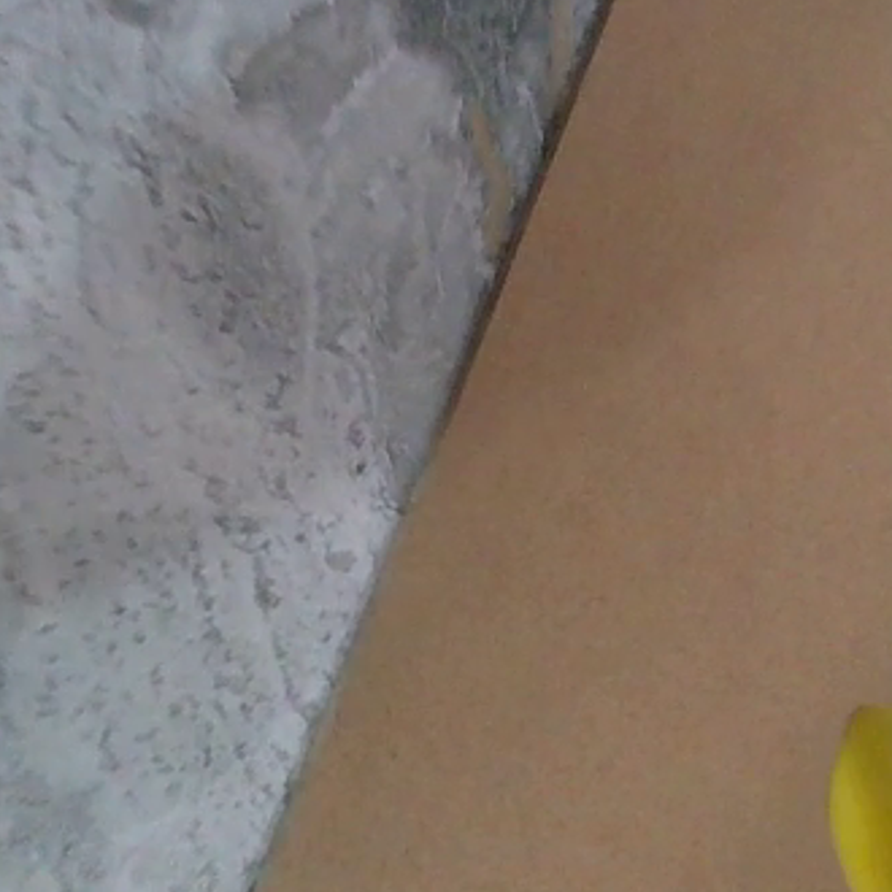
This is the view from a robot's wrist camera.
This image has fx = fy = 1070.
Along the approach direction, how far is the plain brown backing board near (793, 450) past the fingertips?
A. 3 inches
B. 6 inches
A
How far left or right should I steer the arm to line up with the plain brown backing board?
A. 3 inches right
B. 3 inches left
A
